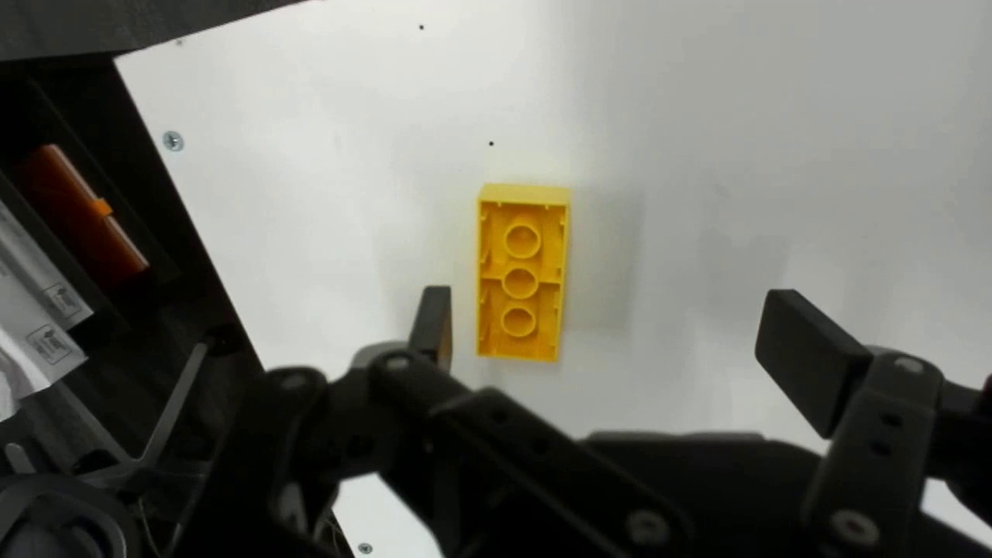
The yellow block at (521,210) lies at roughly 201 millimeters from the camera.
The real width of the yellow block at (521,210) is roughly 31 millimeters.
In real life, the yellow block at (521,210) is about 68 millimeters long.
